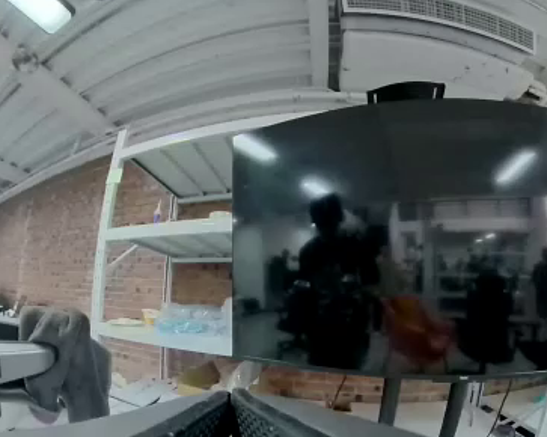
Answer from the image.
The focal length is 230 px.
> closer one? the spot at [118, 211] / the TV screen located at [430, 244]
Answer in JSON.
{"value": "TV screen located at [430, 244]"}
